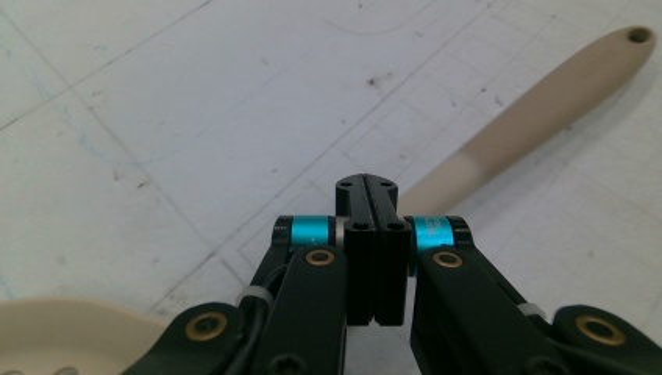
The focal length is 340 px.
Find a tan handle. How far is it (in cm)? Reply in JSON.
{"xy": [592, 74], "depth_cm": 14.6}
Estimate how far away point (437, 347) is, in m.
0.064
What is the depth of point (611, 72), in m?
0.147
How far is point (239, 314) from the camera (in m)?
0.055
